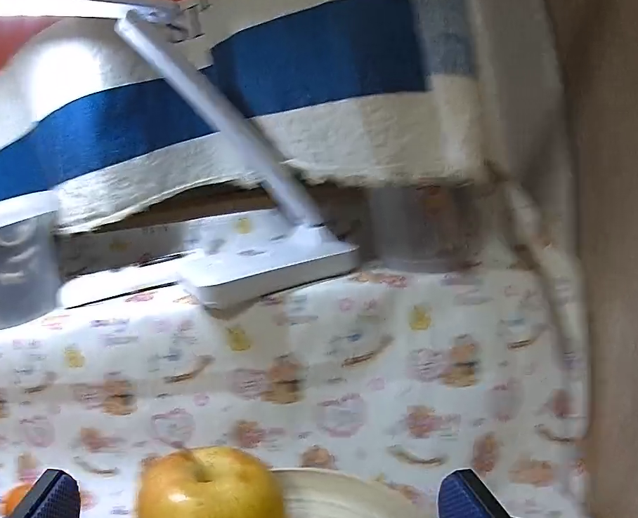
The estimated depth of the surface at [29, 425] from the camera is 29.0 centimetres.
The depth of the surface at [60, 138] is 30.1 centimetres.
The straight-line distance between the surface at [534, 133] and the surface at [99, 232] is 41.9 centimetres.
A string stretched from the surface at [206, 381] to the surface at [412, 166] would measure 20.3 centimetres.
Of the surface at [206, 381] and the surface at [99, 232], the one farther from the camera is the surface at [99, 232].
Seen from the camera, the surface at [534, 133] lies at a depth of 32.9 centimetres.
